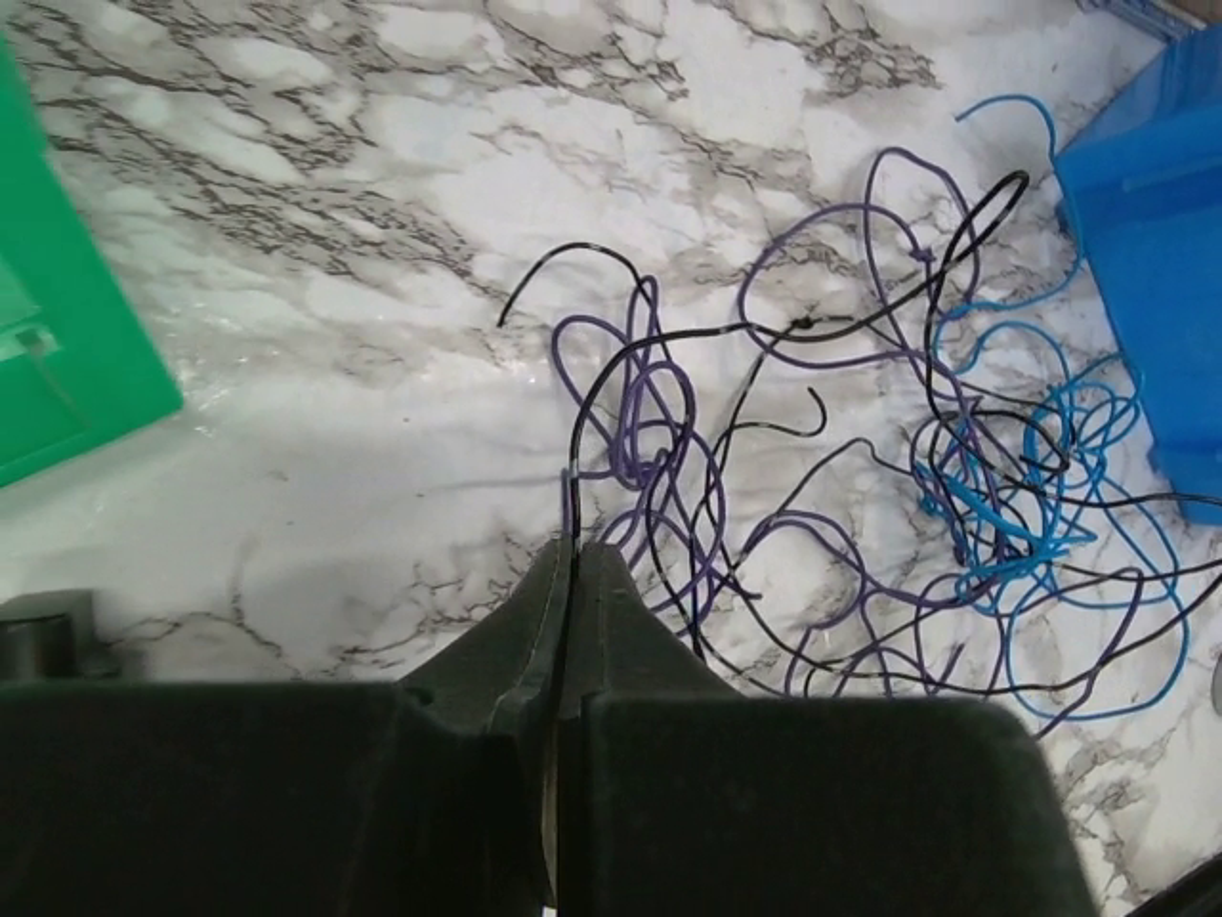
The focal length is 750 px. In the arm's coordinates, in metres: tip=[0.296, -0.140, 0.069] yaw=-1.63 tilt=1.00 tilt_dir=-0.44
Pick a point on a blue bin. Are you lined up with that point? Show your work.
Blue bin: pixel (1138, 172)
Spot straight below the gripper: (487, 544)
Offset right in the picture ≈ 0.254 m
Offset up in the picture ≈ 0.137 m
Picture right, in the arm's axes = (cos(yaw), sin(yaw)) = (cos(-1.63), sin(-1.63)) = (-0.059, -0.998)
Picture up, in the arm's axes = (-sin(yaw), cos(yaw)) = (0.998, -0.059)
Move = offset right * picture right + offset up * picture up = 0.254 * (-0.059, -0.998) + 0.137 * (0.998, -0.059) = (0.122, -0.262) m
Goal = tip + move = (0.296, -0.140) + (0.122, -0.262) = (0.418, -0.402) m
Length of the move = sqrt(0.122^2 + (-0.262)^2) = 0.289 m
Lined up (within 0.02 m)? 0.289 >= 0.02, so no
